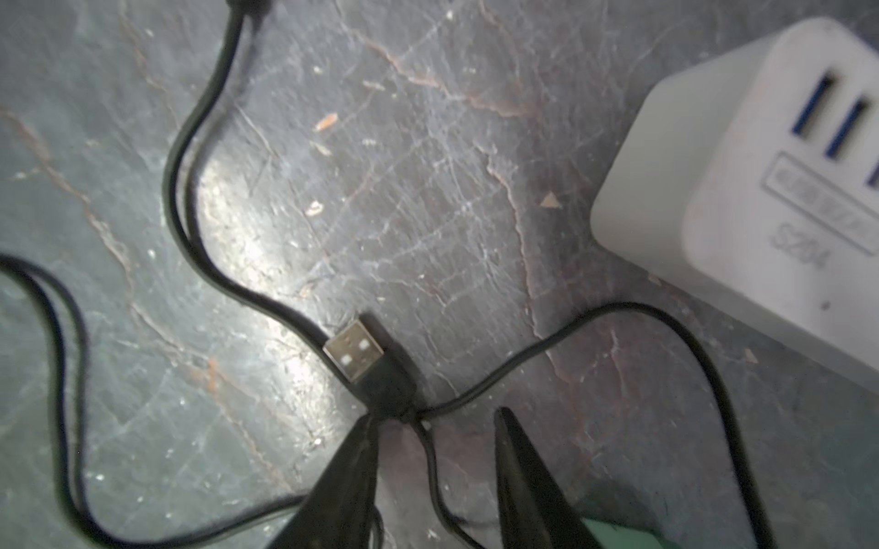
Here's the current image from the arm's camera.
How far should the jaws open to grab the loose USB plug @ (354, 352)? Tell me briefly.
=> It measures about 1.5 cm.
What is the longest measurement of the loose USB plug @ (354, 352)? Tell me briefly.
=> Roughly 3.2 cm.
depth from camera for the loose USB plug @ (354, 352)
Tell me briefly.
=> It's about 9.3 cm away.
